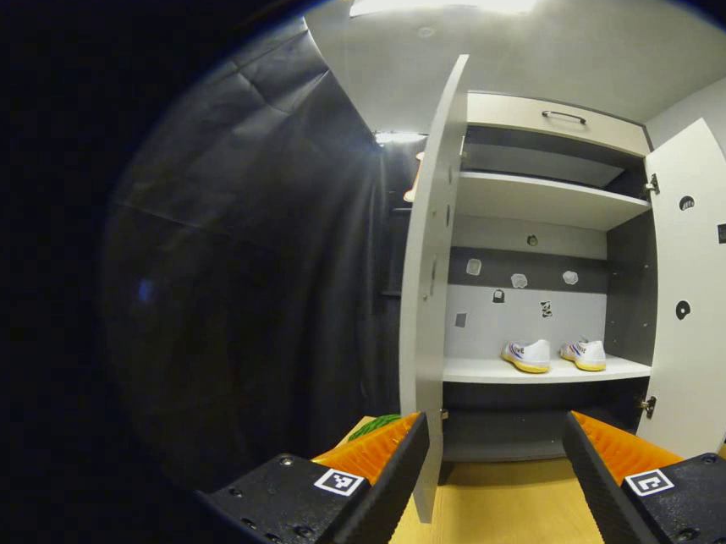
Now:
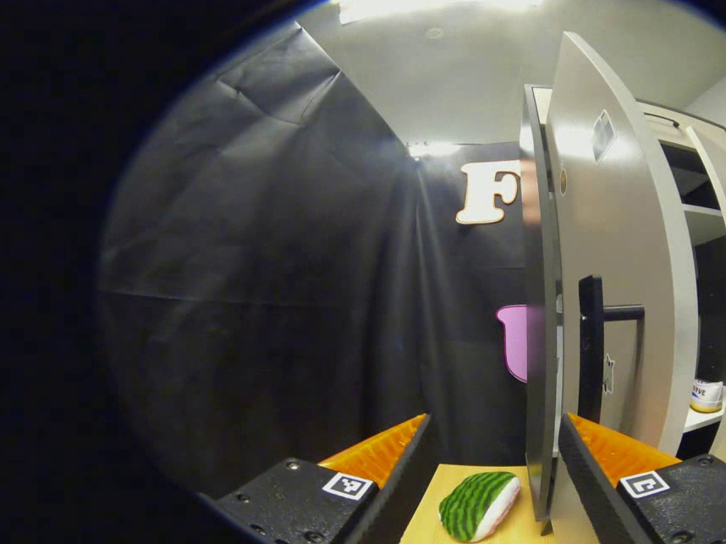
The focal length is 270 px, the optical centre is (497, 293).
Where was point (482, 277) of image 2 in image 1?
hidden
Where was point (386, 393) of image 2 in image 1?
[325, 339]
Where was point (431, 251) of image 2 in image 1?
[379, 223]
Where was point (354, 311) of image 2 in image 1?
[306, 263]
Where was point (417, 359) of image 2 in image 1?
[354, 315]
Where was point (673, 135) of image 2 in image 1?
[578, 130]
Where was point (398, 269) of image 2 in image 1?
[348, 234]
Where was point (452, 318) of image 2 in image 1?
[387, 280]
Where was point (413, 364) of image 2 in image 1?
[350, 318]
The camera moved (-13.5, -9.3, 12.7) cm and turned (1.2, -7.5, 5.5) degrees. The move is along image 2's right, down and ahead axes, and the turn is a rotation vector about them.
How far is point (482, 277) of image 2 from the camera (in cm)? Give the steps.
Match in image 1: hidden, so can't triangulate
Depth by eye ≈ 85.5 cm
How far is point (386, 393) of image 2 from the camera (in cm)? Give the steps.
Match in image 1: (325, 339)
Lens distortion: too large to triangulate
Depth by eye ≈ 72.6 cm
